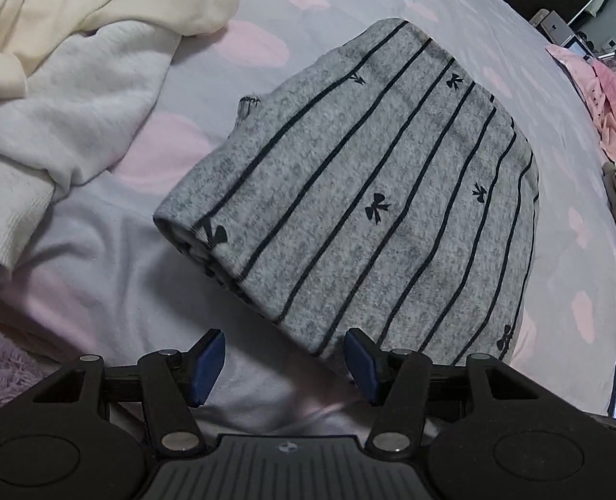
Let me know the depth of the grey striped garment near (386, 200). Tell me briefly.
Answer: It's 19.6 cm away.
distance from camera to the spotted bedsheet near (102, 277)? Tell me briefly.
Answer: Depth: 16.0 cm.
Taking depth into account, what's the distance between the spotted bedsheet near (102, 277) and the grey striped garment near (386, 200)? Tell me briefly.
Answer: Roughly 15.6 cm.
Using depth, how far is the point at (256, 183) from the point at (217, 65)? Tell me briefly.
Answer: 15.2 cm or so.
How far is the point at (71, 273) from where the picture was taken? Tell me briefly.
Answer: Estimated at 15.3 cm.
